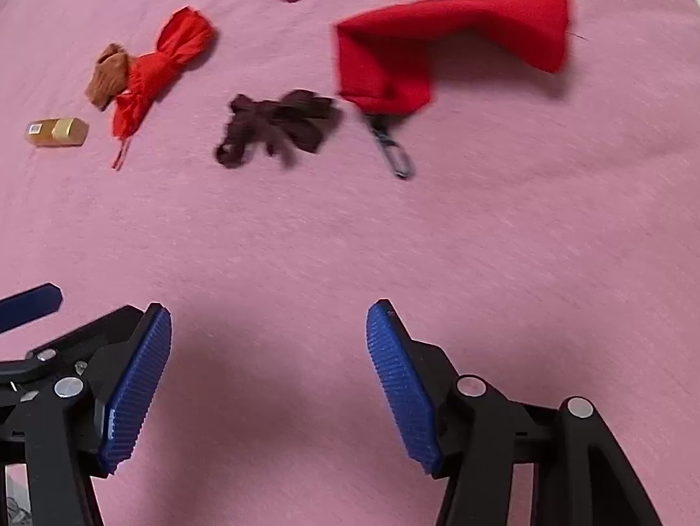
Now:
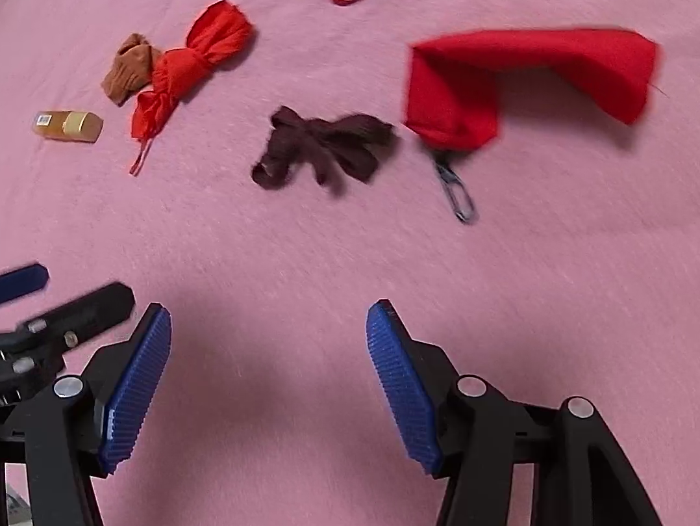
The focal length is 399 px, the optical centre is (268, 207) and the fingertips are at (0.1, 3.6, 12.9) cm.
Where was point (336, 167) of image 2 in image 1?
[286, 142]
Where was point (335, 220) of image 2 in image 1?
[287, 188]
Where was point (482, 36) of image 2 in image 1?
[397, 8]
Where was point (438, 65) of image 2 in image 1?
[363, 40]
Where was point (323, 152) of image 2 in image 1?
[273, 130]
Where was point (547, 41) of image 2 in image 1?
[454, 4]
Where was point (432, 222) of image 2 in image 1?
[373, 181]
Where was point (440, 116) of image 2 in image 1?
[368, 84]
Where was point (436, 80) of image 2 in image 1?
[362, 53]
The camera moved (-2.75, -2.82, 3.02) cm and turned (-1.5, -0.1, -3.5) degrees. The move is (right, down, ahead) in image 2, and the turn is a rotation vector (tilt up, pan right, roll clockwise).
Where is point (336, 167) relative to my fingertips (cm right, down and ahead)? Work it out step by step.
In image 1: (286, 142)
Lens distortion: small
Corrected for the turn = (286, 142) rotated by (1.5, 0.1, 3.5) degrees = (291, 132)
Parallax in x = 291 - 336 = -45 px
Pixels from centre = 291 - 268 = 23 px
Depth = (focal length * move right - pixels from centre * move ahead) / parallax = (399 * (-2.75) - 23 * 3.02) / (-45) = (-1097.25 - 69.46) / (-45) = -1166.71 / (-45) = 25.9 cm
Right of the camera = (x - centre x) * depth / focal length = (336 - 268) * 25.9 / 399 = 4.4 cm
Down from the camera = (y - centre y) * depth / focal length = (167 - 207) * 25.9 / 399 = -2.6 cm
Offset = (right, down, depth) - fingertips = (4.4, -2.6, 25.9) - (0.1, 3.6, 12.9) = (4.3, -6.2, 13.0) cm
Would closing now pinch that exact spot? no
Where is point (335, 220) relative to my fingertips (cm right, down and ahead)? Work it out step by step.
In image 1: (287, 188)
Lens distortion: small
Corrected for the turn = (287, 188) rotated by (1.5, 0.1, 3.5) degrees = (289, 179)
Parallax in x = 289 - 335 = -46 px
Pixels from centre = 289 - 268 = 21 px
Depth = (focal length * move right - pixels from centre * move ahead) / parallax = (399 * (-2.75) - 21 * 3.02) / (-46) = (-1097.25 - 63.42) / (-46) = -1160.67 / (-46) = 25.2 cm
Right of the camera = (x - centre x) * depth / focal length = (335 - 268) * 25.2 / 399 = 4.2 cm
Down from the camera = (y - centre y) * depth / focal length = (220 - 207) * 25.2 / 399 = 0.8 cm
Offset = (right, down, depth) - fingertips = (4.2, 0.8, 25.2) - (0.1, 3.6, 12.9) = (4.1, -2.8, 12.3) cm
Would closing now pinch that exact spot? no
